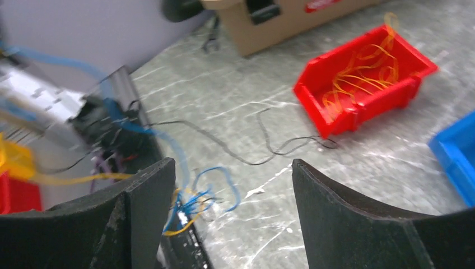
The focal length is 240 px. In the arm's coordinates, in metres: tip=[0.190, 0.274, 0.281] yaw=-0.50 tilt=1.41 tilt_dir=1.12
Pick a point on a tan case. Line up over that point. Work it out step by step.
Tan case: at (254, 37)
Where the gripper would land: (294, 231)
Error right in the picture ≈ -0.035 m
Error up in the picture ≈ 0.383 m
Picture right, in the arm's axes = (cos(yaw), sin(yaw)) = (cos(-0.50), sin(-0.50)) = (0.878, -0.479)
Picture up, in the arm's axes = (-sin(yaw), cos(yaw)) = (0.479, 0.878)
Move = error right × picture right + error up × picture up = -0.035 × (0.878, -0.479) + 0.383 × (0.479, 0.878) = (0.153, 0.353) m
New position = tip + move = (0.190, 0.274) + (0.153, 0.353) = (0.343, 0.627) m
Distance to move = √(0.153² + 0.353²) = 0.385 m
Lined up to begin with (within 0.02 m)? 0.385 ≥ 0.02, so no
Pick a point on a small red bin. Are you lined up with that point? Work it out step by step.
Small red bin: at (362, 109)
Where the gripper would land: (294, 231)
Error right in the picture ≈ 0.123 m
Error up in the picture ≈ 0.148 m
Picture right, in the arm's axes = (cos(yaw), sin(yaw)) = (cos(-0.50), sin(-0.50)) = (0.878, -0.479)
Picture up, in the arm's axes = (-sin(yaw), cos(yaw)) = (0.479, 0.878)
Move = error right × picture right + error up × picture up = 0.123 × (0.878, -0.479) + 0.148 × (0.479, 0.878) = (0.179, 0.071) m
New position = tip + move = (0.190, 0.274) + (0.179, 0.071) = (0.369, 0.345) m
Distance to move = √(0.179² + 0.071²) = 0.193 m
Lined up (within 0.02 m)? 0.193 ≥ 0.02, so no
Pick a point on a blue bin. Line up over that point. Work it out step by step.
Blue bin: at (452, 144)
Where the gripper would land: (294, 231)
Error right in the picture ≈ 0.219 m
Error up in the picture ≈ 0.085 m
Picture right, in the arm's axes = (cos(yaw), sin(yaw)) = (cos(-0.50), sin(-0.50)) = (0.878, -0.479)
Picture up, in the arm's axes = (-sin(yaw), cos(yaw)) = (0.479, 0.878)
Move = error right × picture right + error up × picture up = 0.219 × (0.878, -0.479) + 0.085 × (0.479, 0.878) = (0.233, -0.030) m
New position = tip + move = (0.190, 0.274) + (0.233, -0.030) = (0.423, 0.244) m
Distance to move = √(0.233² + (-0.030)²) = 0.235 m
Lined up to begin with (within 0.02 m)? 0.235 ≥ 0.02, so no
